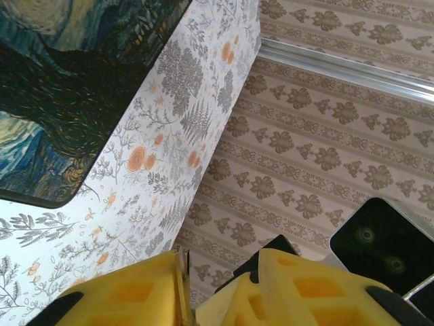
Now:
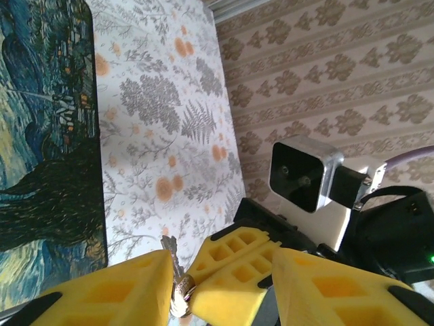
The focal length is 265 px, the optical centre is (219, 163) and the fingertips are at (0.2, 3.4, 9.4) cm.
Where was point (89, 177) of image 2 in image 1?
[118, 100]
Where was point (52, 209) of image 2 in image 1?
[71, 104]
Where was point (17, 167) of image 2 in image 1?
[76, 36]
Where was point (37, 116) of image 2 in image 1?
[124, 5]
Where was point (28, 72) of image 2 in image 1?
out of view
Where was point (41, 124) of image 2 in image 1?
[121, 16]
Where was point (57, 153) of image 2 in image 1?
[113, 53]
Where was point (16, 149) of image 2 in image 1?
[87, 18]
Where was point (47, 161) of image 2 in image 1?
[101, 54]
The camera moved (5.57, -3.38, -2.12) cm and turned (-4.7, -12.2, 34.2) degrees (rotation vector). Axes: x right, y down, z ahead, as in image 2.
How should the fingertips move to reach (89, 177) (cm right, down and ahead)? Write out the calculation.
Match in image 1: (118, 100)
Lens distortion: small
Corrected for the turn = (118, 100) rotated by (4.7, 12.2, -34.2) degrees = (152, 132)
Disparity in x = 152 - 89 = 63 px
Pixels from centre = 152 - 219 = -67 px
Depth = (focal length × move right - pixels from centre × move ahead) / disparity = (265 × 5.57 - (-67) × (-2.12)) / 63 = (1476.05 - 142.04) / 63 = 1334.01 / 63 = 21.2 cm
Right of the camera = (x - centre x) × depth / focal length = (89 - 219) × 21.2 / 265 = -10.4 cm
Down from the camera = (y - centre y) × depth / focal length = (177 - 163) × 21.2 / 265 = 1.1 cm
Offset = (right, down, depth) - fingertips = (-10.4, 1.1, 21.2) - (0.2, 3.4, 9.4) = (-10.6, -2.3, 11.8) cm
Between the fingers? no
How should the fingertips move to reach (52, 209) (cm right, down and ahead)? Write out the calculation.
Match in image 1: (71, 104)
Lens distortion: small
Corrected for the turn = (71, 104) rotated by (4.7, 12.2, -34.2) degrees = (122, 159)
Disparity in x = 122 - 52 = 70 px
Pixels from centre = 122 - 219 = -97 px
Depth = (focal length × move right - pixels from centre × move ahead) / disparity = (265 × 5.57 - (-97) × (-2.12)) / 70 = (1476.05 - 205.64) / 70 = 1270.41 / 70 = 18.1 cm
Right of the camera = (x - centre x) × depth / focal length = (52 - 219) × 18.1 / 265 = -11.4 cm
Down from the camera = (y - centre y) × depth / focal length = (209 - 163) × 18.1 / 265 = 3.1 cm
Offset = (right, down, depth) - fingertips = (-11.4, 3.1, 18.1) - (0.2, 3.4, 9.4) = (-11.6, -0.3, 8.7) cm
Between the fingers? no
